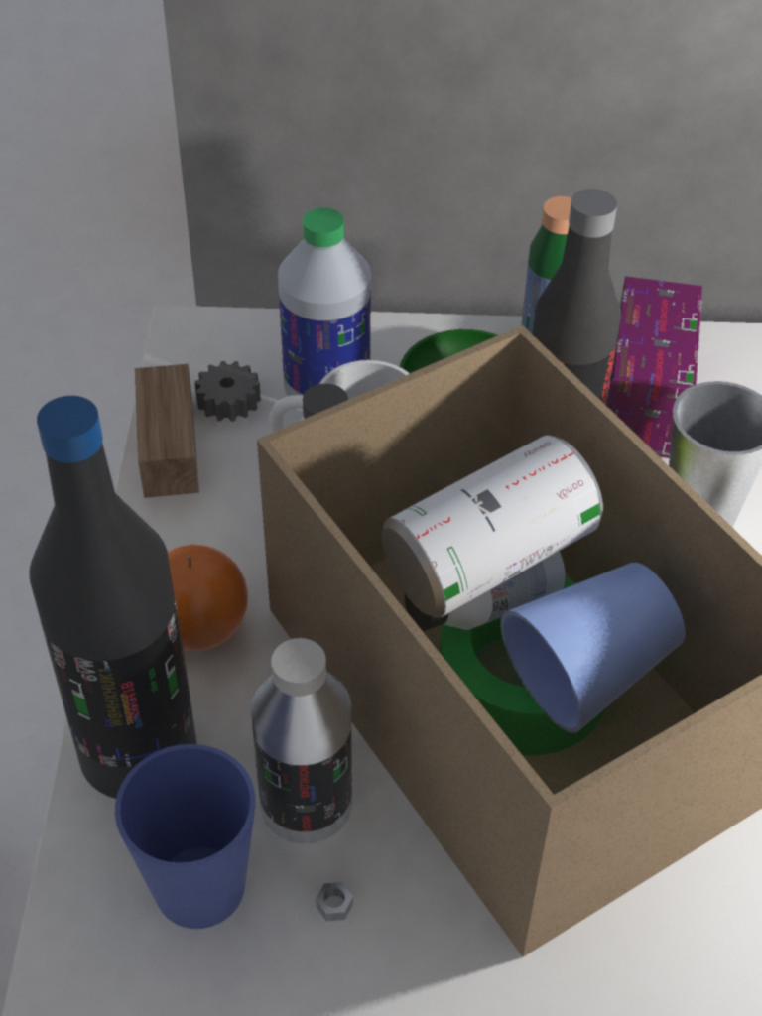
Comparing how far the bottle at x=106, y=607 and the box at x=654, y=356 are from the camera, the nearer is the bottle.
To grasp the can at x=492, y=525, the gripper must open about 2.5 inches.
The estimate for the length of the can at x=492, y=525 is 5.2 inches.
